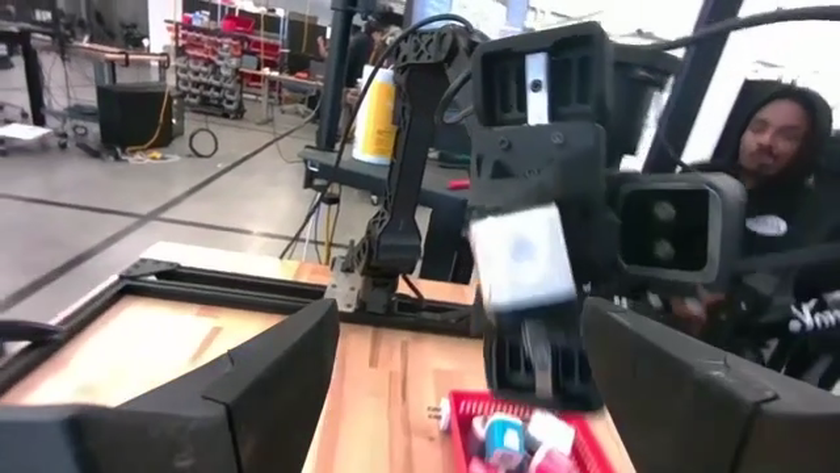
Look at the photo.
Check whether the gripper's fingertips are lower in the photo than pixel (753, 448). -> no
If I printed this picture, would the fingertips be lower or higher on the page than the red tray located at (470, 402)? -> higher
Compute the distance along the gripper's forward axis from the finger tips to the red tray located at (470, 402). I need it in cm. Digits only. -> 28.8
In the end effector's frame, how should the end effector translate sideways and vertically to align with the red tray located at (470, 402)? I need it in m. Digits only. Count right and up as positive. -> 0.041, -0.277
